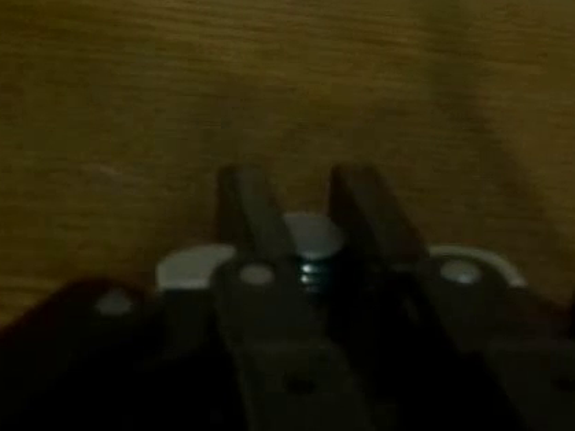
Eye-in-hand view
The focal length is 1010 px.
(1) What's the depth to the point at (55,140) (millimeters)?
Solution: 210 mm
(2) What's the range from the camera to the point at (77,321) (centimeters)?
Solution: 11.7 cm
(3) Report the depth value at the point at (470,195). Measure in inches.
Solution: 8.4 in
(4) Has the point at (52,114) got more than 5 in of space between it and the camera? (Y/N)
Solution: Y
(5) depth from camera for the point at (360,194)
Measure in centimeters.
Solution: 16.1 cm
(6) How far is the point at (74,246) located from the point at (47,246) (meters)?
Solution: 0.005 m
